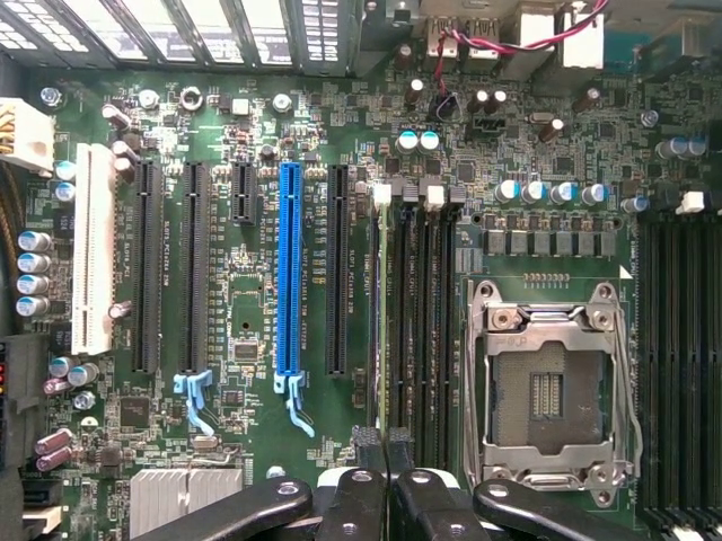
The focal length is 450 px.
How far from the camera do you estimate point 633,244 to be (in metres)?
0.207

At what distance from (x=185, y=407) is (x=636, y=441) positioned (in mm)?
205

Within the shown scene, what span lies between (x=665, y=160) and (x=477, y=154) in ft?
0.299

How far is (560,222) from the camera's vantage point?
0.670 ft

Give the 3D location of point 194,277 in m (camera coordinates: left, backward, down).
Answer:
(0.071, -0.191, 0.001)

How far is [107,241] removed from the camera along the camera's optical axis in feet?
0.616

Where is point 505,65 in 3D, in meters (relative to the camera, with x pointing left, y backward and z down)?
(-0.063, -0.191, -0.091)

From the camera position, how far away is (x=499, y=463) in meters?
0.197

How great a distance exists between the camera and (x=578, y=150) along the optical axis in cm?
20.6

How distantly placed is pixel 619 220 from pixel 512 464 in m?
0.123

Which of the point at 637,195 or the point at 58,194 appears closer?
the point at 58,194

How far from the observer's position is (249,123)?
0.652 ft

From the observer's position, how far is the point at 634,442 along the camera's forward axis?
0.202 meters

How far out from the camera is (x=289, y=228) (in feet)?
0.627

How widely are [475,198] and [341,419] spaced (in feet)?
0.384
